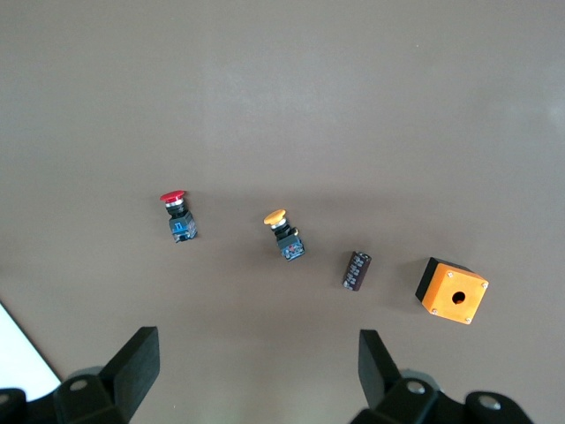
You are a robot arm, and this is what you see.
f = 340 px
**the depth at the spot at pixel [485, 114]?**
Roughly 532 mm from the viewpoint.

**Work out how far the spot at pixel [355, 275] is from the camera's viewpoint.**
Looks like 563 mm.

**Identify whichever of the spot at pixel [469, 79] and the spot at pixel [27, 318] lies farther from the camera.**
I'd go with the spot at pixel [27, 318].

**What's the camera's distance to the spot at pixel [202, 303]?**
About 603 mm.

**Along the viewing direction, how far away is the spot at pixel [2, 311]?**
That's 598 mm.

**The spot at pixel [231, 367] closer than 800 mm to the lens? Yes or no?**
Yes.

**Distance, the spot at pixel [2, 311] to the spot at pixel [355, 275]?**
Estimated: 620 mm.

